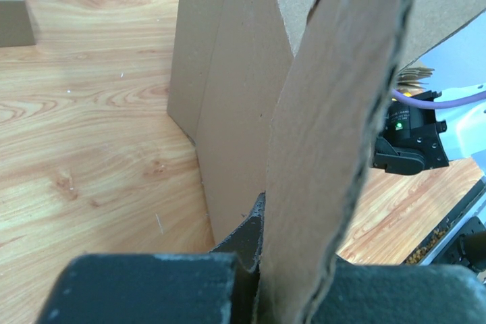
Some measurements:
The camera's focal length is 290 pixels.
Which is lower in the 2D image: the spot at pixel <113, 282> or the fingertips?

The spot at pixel <113, 282> is lower in the 2D image.

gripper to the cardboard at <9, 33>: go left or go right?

Looks like left.

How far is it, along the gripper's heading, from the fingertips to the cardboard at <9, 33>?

Approximately 22.0 cm.

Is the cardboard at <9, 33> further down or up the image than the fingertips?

The cardboard at <9, 33> is further up in the image.

